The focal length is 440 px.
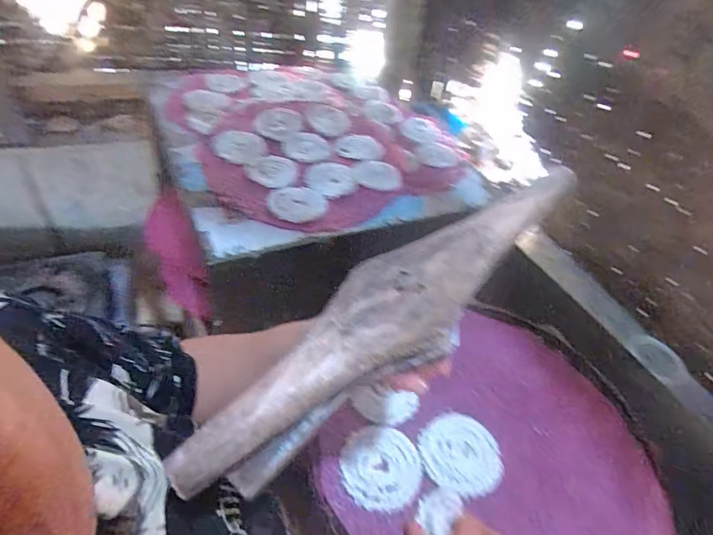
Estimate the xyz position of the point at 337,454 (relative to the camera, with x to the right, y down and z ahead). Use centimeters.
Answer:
(-1.9, 18.6, 43.4)

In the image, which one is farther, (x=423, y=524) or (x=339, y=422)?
(x=339, y=422)

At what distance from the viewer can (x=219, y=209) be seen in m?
0.64

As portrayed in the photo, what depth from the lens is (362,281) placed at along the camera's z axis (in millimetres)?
270

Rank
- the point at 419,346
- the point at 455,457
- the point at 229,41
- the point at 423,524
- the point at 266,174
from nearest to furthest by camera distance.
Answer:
the point at 419,346
the point at 423,524
the point at 455,457
the point at 266,174
the point at 229,41

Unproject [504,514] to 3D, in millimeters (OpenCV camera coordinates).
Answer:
(143, 239, 423)

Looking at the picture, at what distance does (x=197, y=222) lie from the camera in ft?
1.99

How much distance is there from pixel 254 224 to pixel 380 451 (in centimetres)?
35.4

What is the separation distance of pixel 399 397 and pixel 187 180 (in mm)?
453

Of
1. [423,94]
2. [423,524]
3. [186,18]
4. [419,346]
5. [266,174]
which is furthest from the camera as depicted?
[423,94]

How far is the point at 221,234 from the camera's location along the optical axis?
60.3cm

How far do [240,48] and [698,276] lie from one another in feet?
3.76

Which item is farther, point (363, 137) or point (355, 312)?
point (363, 137)

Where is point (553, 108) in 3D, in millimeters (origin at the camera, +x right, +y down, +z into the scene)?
(411, -333, 914)

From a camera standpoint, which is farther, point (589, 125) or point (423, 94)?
point (423, 94)

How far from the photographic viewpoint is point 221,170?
0.71 metres

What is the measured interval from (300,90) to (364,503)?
31.25 inches

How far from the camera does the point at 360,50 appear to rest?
1284 mm

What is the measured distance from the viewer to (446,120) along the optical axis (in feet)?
3.97

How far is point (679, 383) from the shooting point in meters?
0.71

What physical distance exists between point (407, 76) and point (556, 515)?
4.118 ft

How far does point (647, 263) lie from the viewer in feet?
2.56

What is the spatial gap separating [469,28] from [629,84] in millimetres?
463
